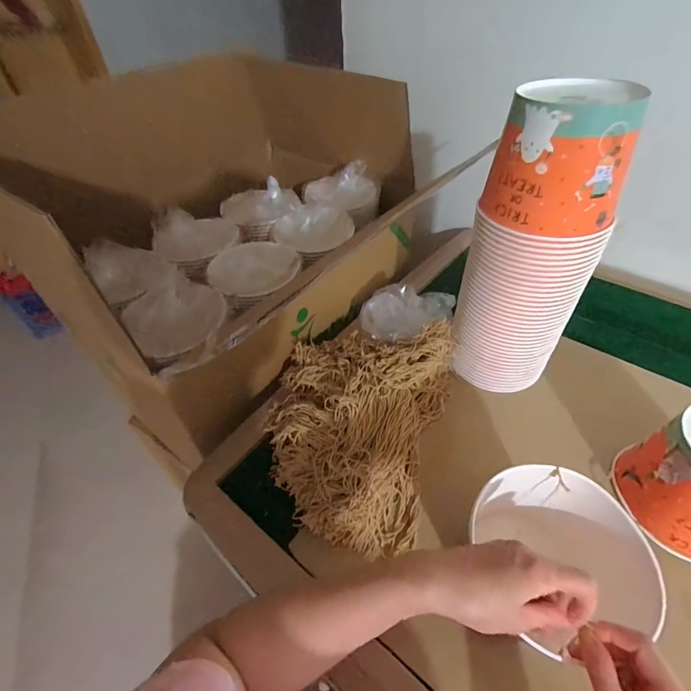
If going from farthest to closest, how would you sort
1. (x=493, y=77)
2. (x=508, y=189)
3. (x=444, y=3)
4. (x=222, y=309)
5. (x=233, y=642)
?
1. (x=493, y=77)
2. (x=444, y=3)
3. (x=222, y=309)
4. (x=508, y=189)
5. (x=233, y=642)

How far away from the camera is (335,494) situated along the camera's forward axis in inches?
19.42

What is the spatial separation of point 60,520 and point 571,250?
1198 millimetres

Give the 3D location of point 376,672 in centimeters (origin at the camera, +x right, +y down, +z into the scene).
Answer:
(3.2, 33.3, 39.3)

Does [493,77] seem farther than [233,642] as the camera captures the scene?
Yes

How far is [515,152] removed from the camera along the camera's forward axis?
432 mm

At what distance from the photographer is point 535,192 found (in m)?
0.43

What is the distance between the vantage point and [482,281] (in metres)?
0.54

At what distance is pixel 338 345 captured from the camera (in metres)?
0.69

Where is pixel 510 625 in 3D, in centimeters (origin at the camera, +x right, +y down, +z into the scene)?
(12.3, 20.9, 28.8)

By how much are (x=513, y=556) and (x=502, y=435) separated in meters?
0.32

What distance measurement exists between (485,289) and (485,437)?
231 millimetres

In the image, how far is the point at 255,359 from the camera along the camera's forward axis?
0.65 m

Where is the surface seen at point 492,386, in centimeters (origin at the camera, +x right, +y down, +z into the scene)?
(23.4, 6.4, 61.4)

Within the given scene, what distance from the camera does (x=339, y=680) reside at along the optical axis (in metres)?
0.38

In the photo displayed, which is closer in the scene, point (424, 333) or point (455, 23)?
point (424, 333)

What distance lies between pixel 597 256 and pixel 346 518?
0.46m

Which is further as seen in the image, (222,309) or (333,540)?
(222,309)

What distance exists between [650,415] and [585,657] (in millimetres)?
489

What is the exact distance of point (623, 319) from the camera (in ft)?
2.72

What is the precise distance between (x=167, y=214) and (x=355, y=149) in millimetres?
427

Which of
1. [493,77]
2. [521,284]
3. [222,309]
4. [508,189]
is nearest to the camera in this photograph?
[508,189]

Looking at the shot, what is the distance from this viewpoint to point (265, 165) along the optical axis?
1.00m
